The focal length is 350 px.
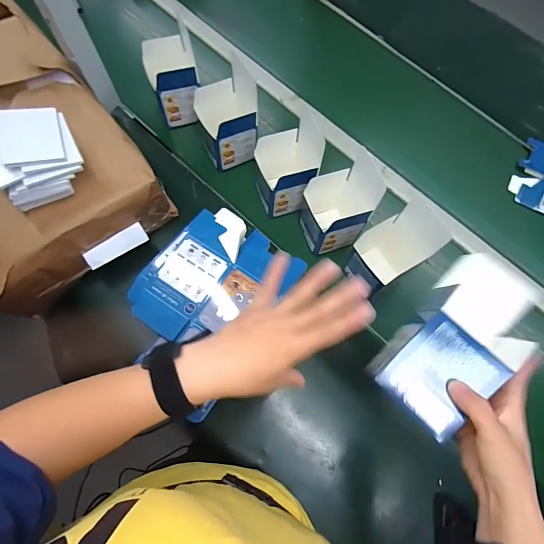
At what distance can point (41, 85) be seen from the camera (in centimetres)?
60.6

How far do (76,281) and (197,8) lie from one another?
2.360ft

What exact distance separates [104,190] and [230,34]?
0.561m

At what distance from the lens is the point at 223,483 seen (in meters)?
0.348

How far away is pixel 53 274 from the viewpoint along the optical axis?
539mm

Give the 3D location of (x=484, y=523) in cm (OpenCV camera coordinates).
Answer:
(18.7, 22.1, 29.0)

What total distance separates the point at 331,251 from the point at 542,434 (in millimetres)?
528

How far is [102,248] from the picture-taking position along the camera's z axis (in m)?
0.559

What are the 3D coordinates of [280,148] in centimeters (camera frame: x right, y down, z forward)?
(1.5, -20.9, 60.0)

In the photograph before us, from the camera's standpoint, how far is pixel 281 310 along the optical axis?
0.317 meters

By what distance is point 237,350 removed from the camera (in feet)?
0.978

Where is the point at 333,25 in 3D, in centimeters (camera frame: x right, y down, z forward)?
(14.3, -56.5, 82.1)

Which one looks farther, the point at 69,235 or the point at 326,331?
the point at 69,235

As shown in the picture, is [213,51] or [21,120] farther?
[213,51]

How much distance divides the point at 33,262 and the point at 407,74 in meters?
0.812

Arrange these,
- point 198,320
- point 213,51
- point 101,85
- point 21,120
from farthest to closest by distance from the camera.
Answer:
point 213,51 → point 101,85 → point 21,120 → point 198,320

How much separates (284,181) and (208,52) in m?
0.427

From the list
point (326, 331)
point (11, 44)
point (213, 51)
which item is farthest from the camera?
point (213, 51)

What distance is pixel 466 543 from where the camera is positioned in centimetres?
30.2

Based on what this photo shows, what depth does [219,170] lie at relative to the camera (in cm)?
68.1

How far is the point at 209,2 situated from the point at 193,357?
924mm

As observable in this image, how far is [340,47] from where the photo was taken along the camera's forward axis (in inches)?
32.11

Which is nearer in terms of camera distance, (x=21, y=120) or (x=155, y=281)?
(x=155, y=281)
